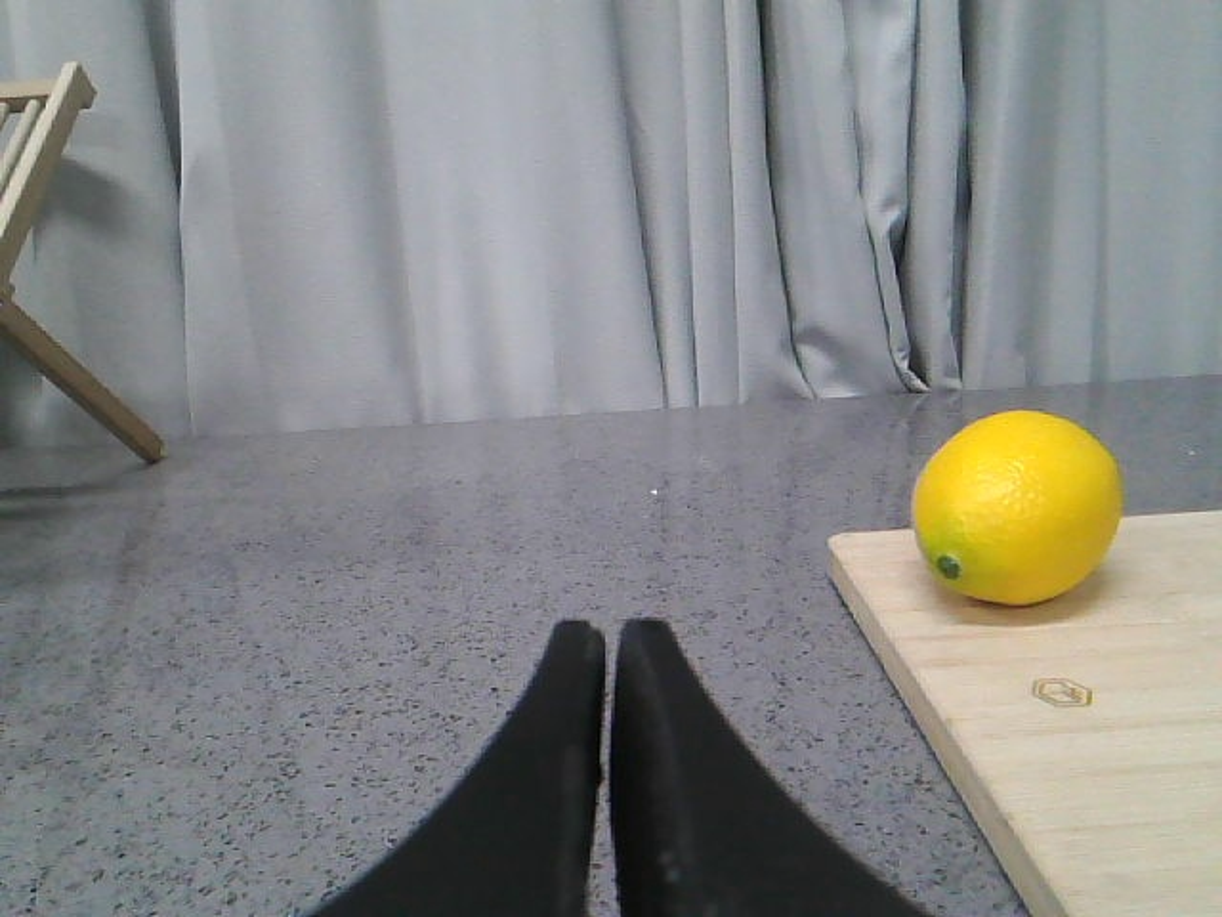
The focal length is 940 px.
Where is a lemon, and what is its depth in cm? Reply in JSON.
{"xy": [1020, 495], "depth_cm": 32.5}
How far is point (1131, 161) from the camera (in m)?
0.74
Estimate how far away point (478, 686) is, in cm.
35.6
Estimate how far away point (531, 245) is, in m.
0.73
